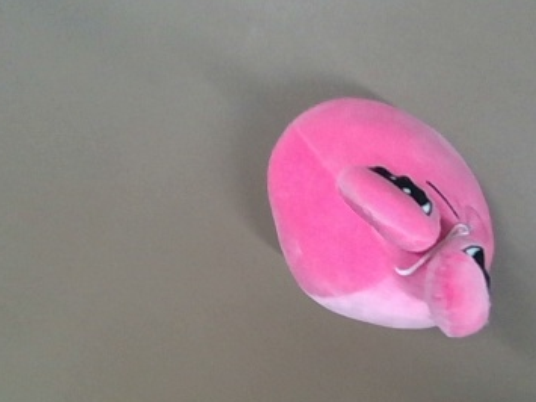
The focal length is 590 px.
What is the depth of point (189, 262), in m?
0.520
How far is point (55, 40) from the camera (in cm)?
47.9
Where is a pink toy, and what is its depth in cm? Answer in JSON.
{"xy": [382, 218], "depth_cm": 30.2}
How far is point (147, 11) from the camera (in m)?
0.466
